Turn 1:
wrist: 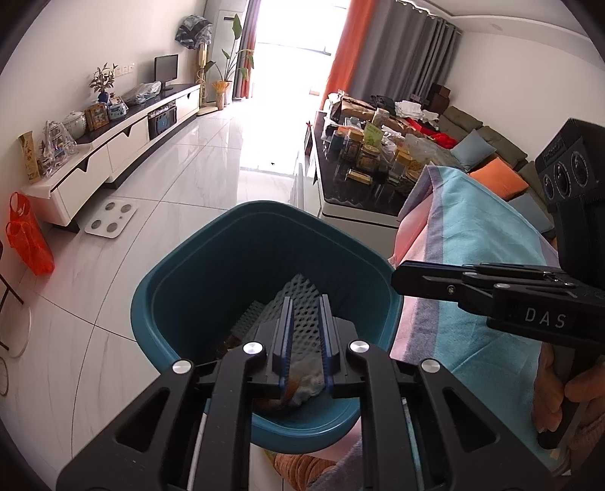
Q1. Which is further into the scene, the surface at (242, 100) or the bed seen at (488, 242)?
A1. The more distant is the surface at (242, 100).

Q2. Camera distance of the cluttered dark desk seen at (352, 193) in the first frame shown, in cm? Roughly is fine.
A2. 78 cm.

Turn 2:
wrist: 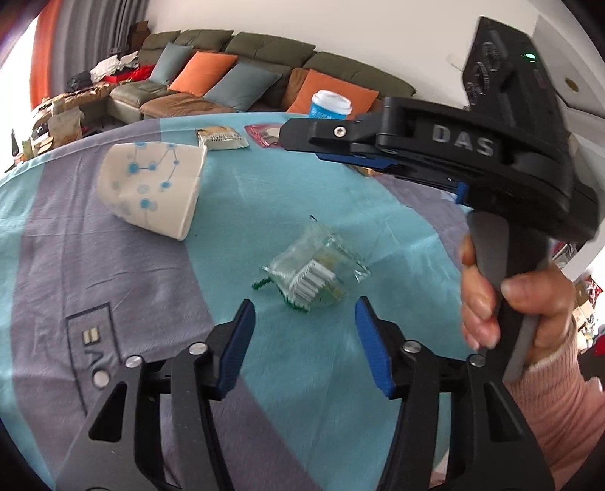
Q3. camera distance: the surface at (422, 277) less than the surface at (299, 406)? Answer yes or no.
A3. No

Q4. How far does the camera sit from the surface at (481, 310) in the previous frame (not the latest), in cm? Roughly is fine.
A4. It's about 9 cm away.

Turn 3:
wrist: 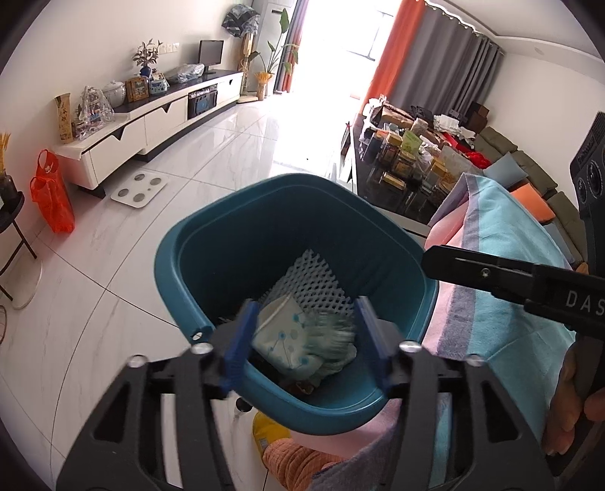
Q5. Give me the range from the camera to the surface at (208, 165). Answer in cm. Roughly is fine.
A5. I'd estimate 125 cm.

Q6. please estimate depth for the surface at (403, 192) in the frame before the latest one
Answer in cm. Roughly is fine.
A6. It's roughly 31 cm from the lens.

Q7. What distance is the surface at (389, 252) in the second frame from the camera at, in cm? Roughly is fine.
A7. About 21 cm.

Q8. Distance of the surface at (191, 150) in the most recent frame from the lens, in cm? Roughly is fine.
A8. I'd say 133 cm.

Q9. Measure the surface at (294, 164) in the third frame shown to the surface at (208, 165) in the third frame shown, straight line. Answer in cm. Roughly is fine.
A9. About 56 cm, straight-line.

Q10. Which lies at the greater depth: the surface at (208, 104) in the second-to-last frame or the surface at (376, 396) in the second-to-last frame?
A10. That's the surface at (208, 104) in the second-to-last frame.

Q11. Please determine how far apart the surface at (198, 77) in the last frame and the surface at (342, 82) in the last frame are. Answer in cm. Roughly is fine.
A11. Around 205 cm.

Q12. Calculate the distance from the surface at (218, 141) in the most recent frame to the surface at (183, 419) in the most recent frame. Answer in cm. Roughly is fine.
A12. That's roughly 173 cm.

